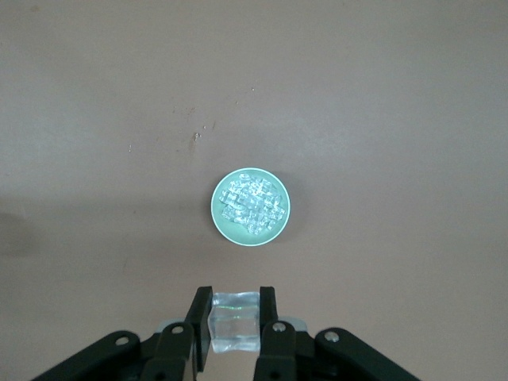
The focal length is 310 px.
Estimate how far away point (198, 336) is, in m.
0.124
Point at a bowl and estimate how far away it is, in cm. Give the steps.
Pixel: (225, 229)
Edge pixels: (210, 207), (290, 207)
Size in the image = 290 - 210 = 80 px
Actual size: about 13.8 cm
Distance from the camera = focal length * actual size / size in the image = 310 * 13.8 / 80 = 53.5 cm
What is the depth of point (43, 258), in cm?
58.5
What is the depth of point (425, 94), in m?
0.556
